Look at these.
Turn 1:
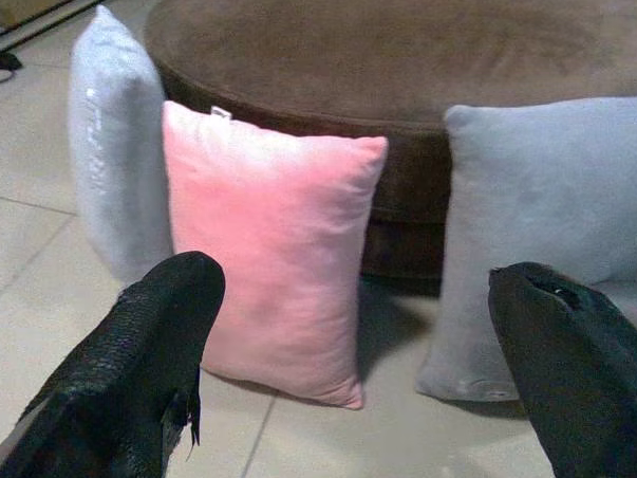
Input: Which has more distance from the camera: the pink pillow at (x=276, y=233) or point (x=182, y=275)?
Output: the pink pillow at (x=276, y=233)
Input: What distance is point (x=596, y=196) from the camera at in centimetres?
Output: 35.6 cm
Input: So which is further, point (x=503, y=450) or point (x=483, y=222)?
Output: point (x=503, y=450)
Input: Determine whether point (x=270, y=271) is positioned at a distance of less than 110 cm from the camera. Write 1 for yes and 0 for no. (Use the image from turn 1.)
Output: 1
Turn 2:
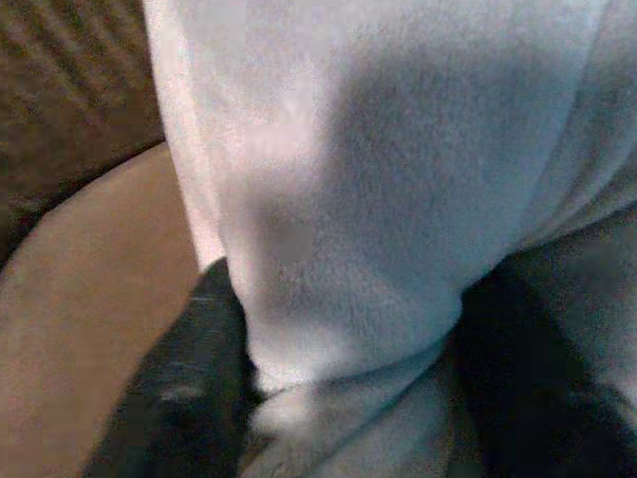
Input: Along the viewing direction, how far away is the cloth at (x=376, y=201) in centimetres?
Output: 6.0 cm
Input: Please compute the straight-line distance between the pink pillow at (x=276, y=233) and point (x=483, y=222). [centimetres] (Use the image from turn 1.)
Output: 20.3 cm
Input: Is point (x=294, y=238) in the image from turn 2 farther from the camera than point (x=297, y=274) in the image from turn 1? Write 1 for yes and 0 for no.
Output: 0
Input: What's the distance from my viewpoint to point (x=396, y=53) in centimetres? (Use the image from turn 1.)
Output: 45.8 cm
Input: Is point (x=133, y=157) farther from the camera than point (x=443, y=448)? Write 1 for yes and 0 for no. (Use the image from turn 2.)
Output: 1
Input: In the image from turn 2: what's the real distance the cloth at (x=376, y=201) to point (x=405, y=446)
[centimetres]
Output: 4.0 cm
